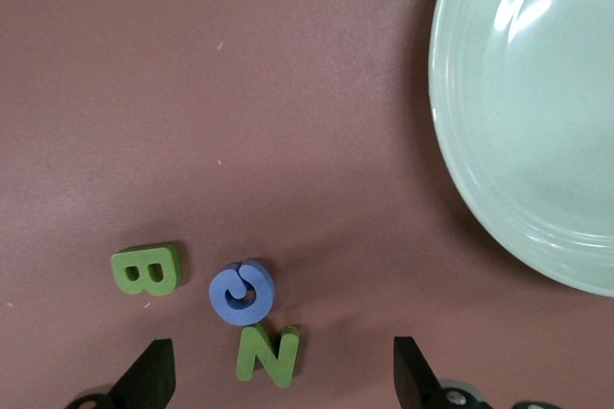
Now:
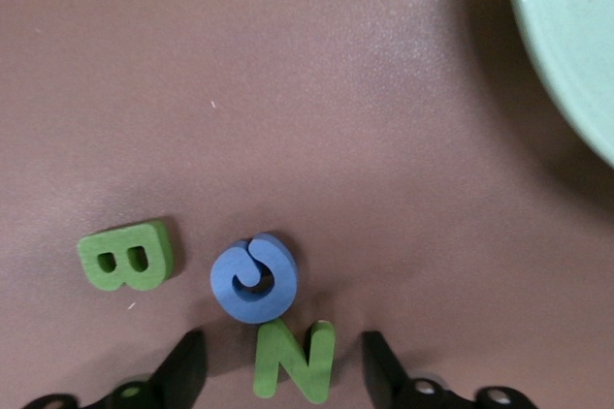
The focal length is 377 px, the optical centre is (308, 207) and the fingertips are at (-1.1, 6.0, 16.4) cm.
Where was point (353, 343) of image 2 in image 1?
[314, 344]
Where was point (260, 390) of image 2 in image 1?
[240, 374]
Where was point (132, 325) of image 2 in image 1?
[146, 319]
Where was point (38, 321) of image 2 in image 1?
[74, 312]
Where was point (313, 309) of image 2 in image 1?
[284, 317]
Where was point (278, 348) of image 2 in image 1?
[256, 344]
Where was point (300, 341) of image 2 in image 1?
[272, 340]
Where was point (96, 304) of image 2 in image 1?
[121, 303]
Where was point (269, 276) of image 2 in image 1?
[252, 291]
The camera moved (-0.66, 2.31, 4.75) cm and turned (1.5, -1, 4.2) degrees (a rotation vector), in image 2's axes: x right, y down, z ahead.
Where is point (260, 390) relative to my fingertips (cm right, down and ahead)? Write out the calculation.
Same point in image 1: (240, 374)
Lens distortion: small
Without the rotation = (240, 374) rotated by (-1.5, 1, -4.2) degrees = (259, 390)
Disparity in x = 259 - 260 = -1 px, too small to triangulate
Depth ≈ 14.4 cm
Right of the camera = (x - centre x) * depth / focal length = (260 - 308) * 14.4 / 377 = -1.8 cm
Down from the camera = (y - centre y) * depth / focal length = (390 - 207) * 14.4 / 377 = 7.0 cm
Offset = (right, down, depth) - fingertips = (-1.8, 7.0, 14.4) - (-1.1, 6.0, 16.4) = (-0.7, 1.0, -2.0) cm
Would the fingertips close on that exact spot? yes
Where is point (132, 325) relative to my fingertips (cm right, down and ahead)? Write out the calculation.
Same point in image 1: (146, 319)
Lens distortion: small
Without the rotation = (146, 319) rotated by (-1.5, 1, -4.2) degrees = (161, 340)
Disparity in x = 161 - 132 = 29 px
Pixels from centre = 161 - 308 = -147 px
Depth = (focal length * move right - pixels from centre * move ahead) / disparity = (377 * (-0.66) - (-147) * 4.75) / 29 = (-248.82 - (-698.25)) / 29 = 449.43 / 29 = 15.5 cm
Right of the camera = (x - centre x) * depth / focal length = (132 - 308) * 15.5 / 377 = -7.2 cm
Down from the camera = (y - centre y) * depth / focal length = (325 - 207) * 15.5 / 377 = 4.9 cm
Offset = (right, down, depth) - fingertips = (-7.2, 4.9, 15.5) - (-1.1, 6.0, 16.4) = (-6.1, -1.1, -0.9) cm
Would the fingertips close on that exact spot? no
